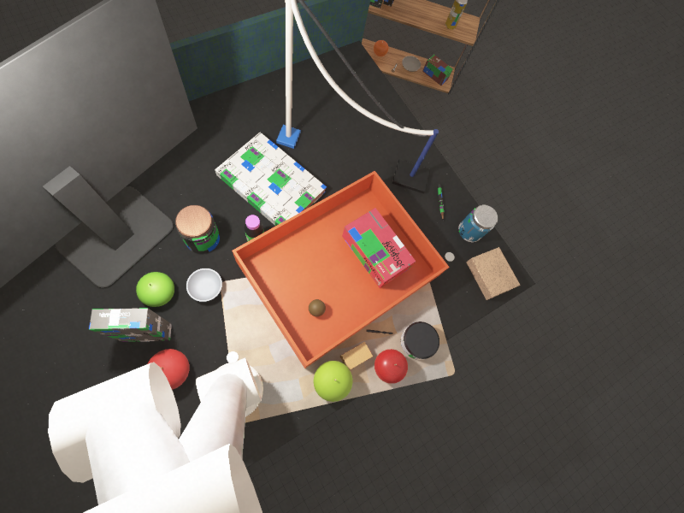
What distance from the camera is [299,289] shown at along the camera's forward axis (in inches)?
38.20

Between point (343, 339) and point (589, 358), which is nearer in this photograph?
point (343, 339)

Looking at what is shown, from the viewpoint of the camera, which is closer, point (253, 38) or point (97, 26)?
point (97, 26)

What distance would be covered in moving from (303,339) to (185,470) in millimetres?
685

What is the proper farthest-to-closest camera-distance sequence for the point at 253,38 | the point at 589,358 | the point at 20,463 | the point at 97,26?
1. the point at 589,358
2. the point at 253,38
3. the point at 20,463
4. the point at 97,26

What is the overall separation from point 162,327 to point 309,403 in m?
0.350

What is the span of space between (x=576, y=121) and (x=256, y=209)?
6.479ft

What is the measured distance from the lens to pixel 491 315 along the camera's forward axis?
176.6 cm

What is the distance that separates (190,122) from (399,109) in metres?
0.597

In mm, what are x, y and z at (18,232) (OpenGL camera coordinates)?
(-568, 41, -718)

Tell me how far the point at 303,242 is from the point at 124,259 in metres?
0.414

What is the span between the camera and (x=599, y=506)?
1562 mm

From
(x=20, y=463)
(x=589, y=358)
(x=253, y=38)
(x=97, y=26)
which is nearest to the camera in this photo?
(x=97, y=26)

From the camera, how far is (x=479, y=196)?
196.0 centimetres

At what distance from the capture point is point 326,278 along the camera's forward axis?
98.8cm

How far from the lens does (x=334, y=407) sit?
89.8 cm

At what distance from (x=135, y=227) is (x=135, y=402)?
0.670 metres

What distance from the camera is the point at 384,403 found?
1.589 m

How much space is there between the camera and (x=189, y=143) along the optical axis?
1069mm

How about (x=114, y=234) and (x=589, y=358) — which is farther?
(x=589, y=358)

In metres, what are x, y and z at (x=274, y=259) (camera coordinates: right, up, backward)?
(-0.162, -0.007, -0.987)

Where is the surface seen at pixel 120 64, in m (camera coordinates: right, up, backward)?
(-0.359, 0.310, -0.661)

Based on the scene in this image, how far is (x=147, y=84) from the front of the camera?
2.406 feet
